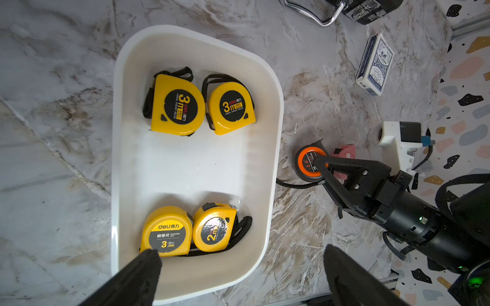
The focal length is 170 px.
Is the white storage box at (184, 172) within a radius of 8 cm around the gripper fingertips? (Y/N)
N.
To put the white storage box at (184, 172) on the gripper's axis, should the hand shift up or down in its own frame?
Down.
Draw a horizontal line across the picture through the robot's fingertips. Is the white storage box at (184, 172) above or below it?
Above.
